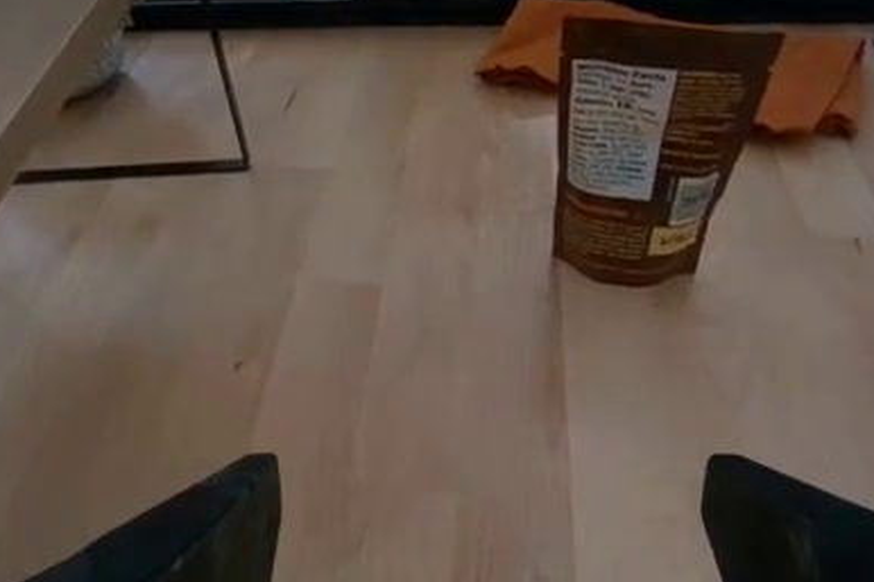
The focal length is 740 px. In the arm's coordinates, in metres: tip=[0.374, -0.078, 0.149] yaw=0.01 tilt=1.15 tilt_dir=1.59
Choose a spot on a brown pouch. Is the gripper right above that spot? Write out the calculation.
Brown pouch: at (662, 141)
Where the gripper would land: below the image
Gap right in the image ≈ 0.085 m
Gap up in the image ≈ 0.215 m
Image right, in the arm's axes = (cos(yaw), sin(yaw)) = (cos(0.01), sin(0.01)) = (1.000, 0.010)
Image up, in the arm's axes = (-sin(yaw), cos(yaw)) = (-0.010, 1.000)
Move = gap right * image right + gap up * image up = 0.085 * (1.000, 0.010) + 0.215 * (-0.010, 1.000) = (0.083, 0.216) m
Target = tip + move = (0.374, -0.078) + (0.083, 0.216) = (0.457, 0.138) m
Distance to move = sqrt(0.083^2 + 0.216^2) = 0.231 m
Lined up (within 0.02 m)? 0.231 >= 0.02, so no
